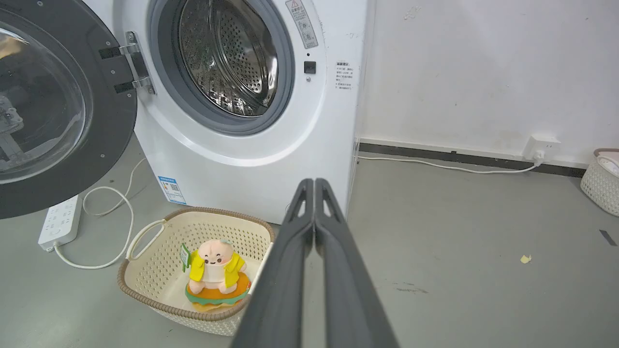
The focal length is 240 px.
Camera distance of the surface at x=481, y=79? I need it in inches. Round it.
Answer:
32
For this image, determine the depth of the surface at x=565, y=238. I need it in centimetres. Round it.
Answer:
68
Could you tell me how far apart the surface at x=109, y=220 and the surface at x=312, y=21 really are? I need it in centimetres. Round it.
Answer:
90
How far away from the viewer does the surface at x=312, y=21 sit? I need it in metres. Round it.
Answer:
0.40
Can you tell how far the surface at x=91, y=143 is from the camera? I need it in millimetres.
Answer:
507
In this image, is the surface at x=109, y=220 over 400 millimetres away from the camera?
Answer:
Yep.
